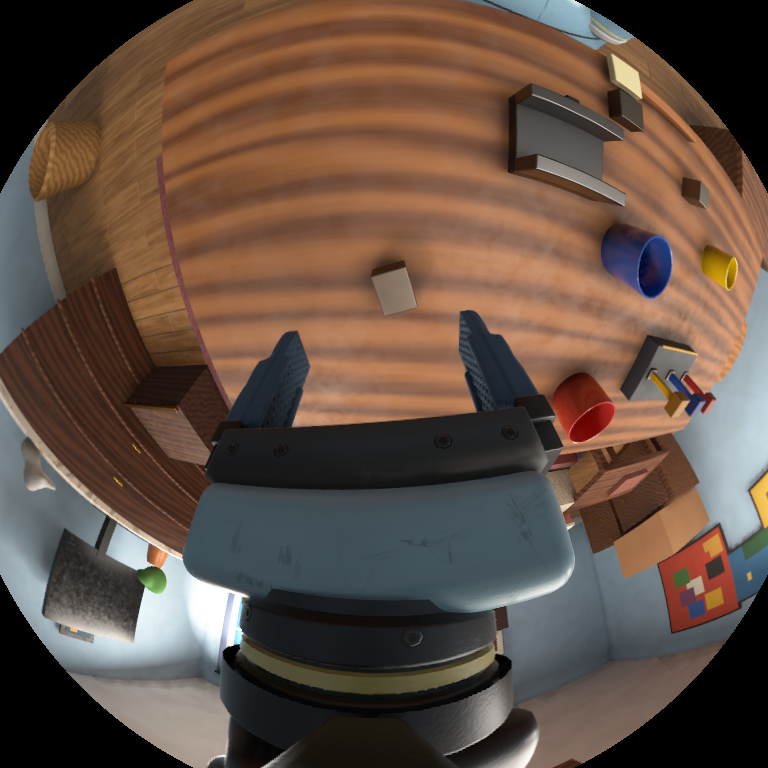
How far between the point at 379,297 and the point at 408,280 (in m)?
0.032

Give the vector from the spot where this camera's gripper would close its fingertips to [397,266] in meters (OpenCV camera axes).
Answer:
(0.015, -0.082, 0.071)

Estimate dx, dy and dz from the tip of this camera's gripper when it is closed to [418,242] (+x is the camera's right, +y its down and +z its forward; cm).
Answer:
(3.6, -11.2, 7.5)

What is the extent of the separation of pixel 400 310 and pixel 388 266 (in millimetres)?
45

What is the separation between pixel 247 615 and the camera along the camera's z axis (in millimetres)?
31

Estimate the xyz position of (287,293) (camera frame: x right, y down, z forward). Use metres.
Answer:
(-0.107, -0.100, 0.261)

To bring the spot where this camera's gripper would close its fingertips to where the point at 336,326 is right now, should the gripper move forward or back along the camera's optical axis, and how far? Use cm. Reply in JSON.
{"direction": "forward", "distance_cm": 13.7}

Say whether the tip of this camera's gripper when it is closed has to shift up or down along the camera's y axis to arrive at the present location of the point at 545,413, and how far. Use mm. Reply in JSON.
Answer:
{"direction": "down", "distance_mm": 36}

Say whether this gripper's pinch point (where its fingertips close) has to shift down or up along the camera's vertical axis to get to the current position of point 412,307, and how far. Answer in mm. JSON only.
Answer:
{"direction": "up", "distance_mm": 48}

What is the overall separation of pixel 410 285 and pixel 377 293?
3.2 cm

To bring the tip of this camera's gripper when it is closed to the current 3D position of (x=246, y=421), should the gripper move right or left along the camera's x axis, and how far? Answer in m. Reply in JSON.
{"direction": "left", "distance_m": 0.051}

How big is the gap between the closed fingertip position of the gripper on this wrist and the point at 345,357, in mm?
170

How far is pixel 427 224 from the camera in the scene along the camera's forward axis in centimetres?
21.4

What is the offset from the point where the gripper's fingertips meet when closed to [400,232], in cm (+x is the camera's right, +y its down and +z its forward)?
(1.9, -12.0, 6.9)

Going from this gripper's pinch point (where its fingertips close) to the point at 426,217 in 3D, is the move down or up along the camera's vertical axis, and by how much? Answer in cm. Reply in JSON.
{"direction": "up", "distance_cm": 13.2}

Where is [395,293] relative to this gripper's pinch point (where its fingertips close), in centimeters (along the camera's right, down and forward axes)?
(1.4, -5.9, 8.3)

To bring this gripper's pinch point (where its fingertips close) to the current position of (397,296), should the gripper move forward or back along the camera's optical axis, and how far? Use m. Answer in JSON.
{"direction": "forward", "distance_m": 0.085}

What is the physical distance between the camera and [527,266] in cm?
23.2

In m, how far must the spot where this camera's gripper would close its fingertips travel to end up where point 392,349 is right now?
0.157

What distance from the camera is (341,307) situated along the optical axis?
273 millimetres
